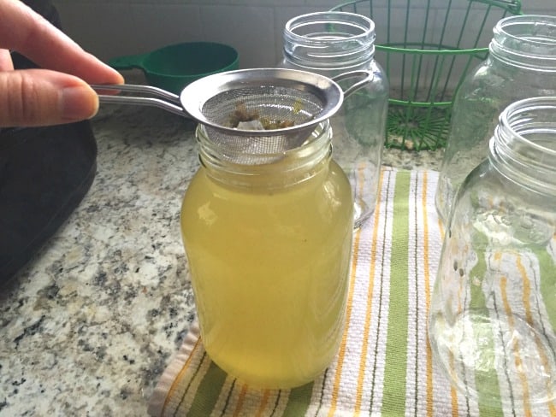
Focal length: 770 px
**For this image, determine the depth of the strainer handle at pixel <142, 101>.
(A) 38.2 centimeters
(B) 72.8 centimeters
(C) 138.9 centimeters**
(A)

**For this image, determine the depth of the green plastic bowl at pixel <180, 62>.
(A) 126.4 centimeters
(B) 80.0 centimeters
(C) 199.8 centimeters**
(B)

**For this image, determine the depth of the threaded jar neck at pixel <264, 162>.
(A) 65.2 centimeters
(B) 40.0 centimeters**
(B)

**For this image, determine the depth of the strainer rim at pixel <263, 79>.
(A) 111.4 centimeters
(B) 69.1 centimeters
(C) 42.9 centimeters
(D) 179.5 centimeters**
(C)

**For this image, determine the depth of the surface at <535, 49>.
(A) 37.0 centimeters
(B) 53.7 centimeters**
(B)

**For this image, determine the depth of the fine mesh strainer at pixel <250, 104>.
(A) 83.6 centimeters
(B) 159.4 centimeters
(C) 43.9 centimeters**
(C)

